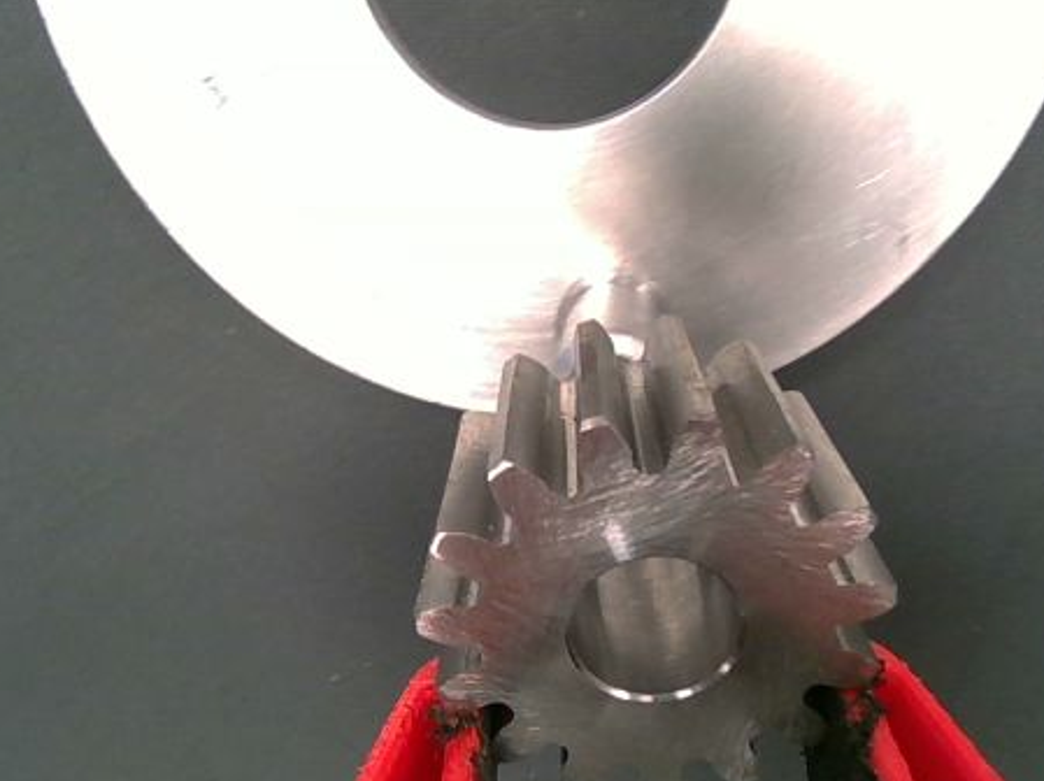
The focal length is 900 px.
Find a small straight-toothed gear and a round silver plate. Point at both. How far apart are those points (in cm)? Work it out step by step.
Small straight-toothed gear: pixel (689, 540), depth ≈ 7.2 cm
Round silver plate: pixel (422, 238), depth ≈ 12.8 cm
Gap in the image plane ≈ 4.7 cm
Depth gap = 12.8 - 7.2 = 5.6 cm
Total distance = √(gap in the image plane² + depth gap²) = √(4.7² + 5.6²) = 7.3 cm
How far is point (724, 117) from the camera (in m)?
0.118
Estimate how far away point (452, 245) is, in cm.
12.8
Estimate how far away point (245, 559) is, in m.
0.162
